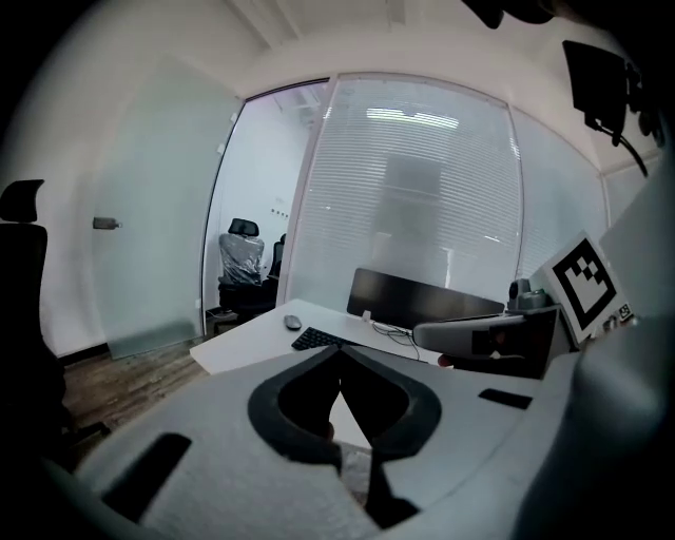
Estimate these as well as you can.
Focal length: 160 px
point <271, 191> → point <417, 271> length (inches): 90.6
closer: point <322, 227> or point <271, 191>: point <322, 227>
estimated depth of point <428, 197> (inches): 27.7
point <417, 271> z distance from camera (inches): 29.1
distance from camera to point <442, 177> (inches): 26.5
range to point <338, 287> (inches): 33.3
